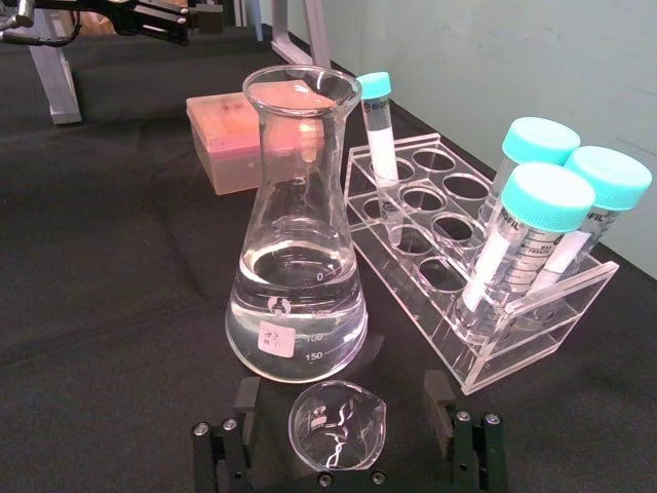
sensor-to-point 552,80 distance	59.5cm
point 545,83 depth (from camera)	60.6cm
Euclidean distance point 562,271 to point 620,272	15.0cm
